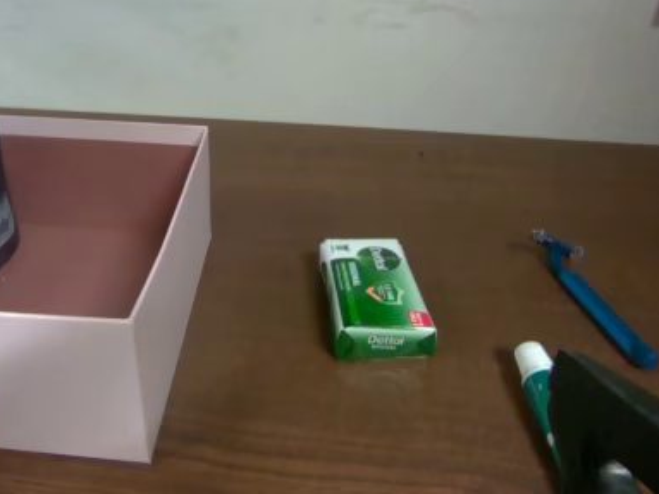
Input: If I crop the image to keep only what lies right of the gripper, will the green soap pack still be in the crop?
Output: Yes
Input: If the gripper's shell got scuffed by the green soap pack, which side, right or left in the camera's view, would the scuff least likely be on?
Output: Left
